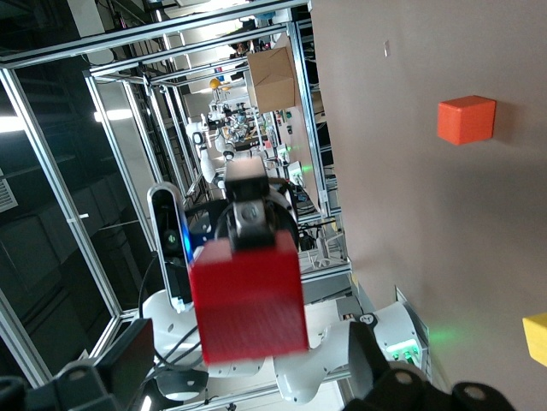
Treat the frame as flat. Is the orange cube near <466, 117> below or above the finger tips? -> above
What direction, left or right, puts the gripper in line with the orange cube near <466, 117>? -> right
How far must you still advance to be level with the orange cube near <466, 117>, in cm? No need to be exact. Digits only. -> 26
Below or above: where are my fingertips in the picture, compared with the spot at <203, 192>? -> below
